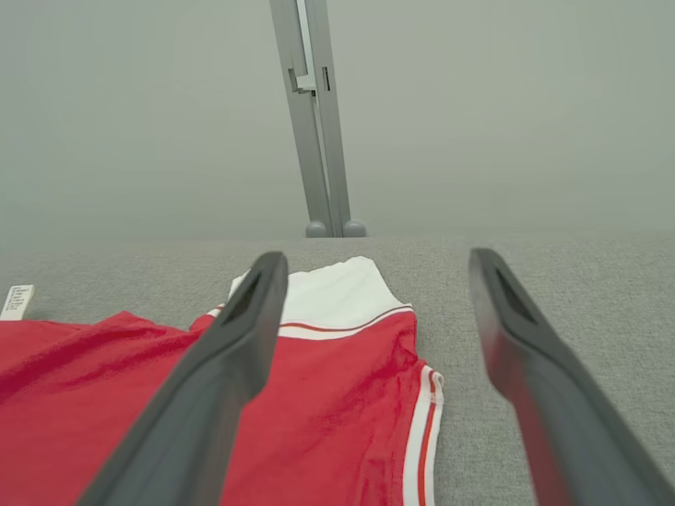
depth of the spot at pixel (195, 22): 0.675 meters.
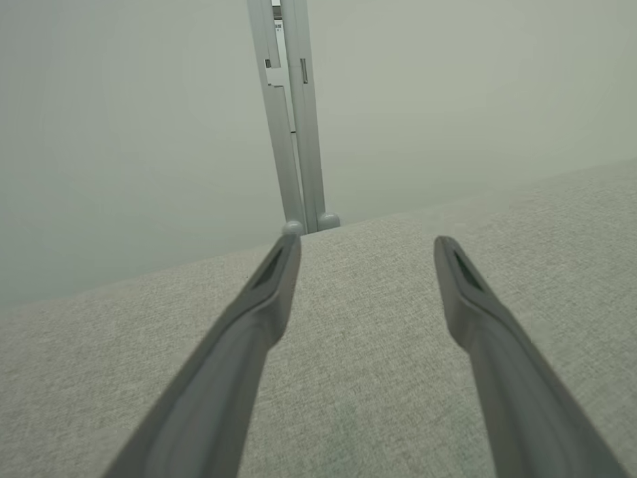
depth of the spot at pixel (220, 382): 0.063 meters.
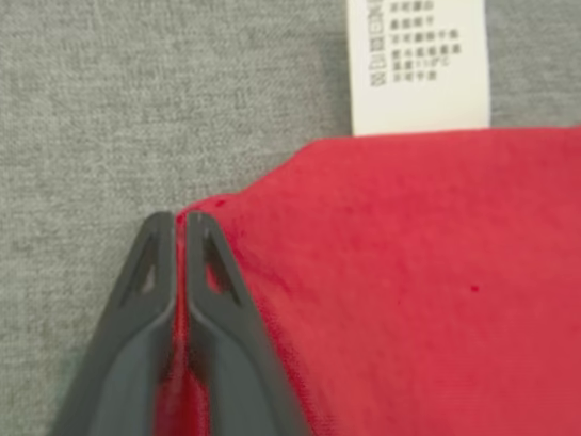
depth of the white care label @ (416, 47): 0.110 meters.
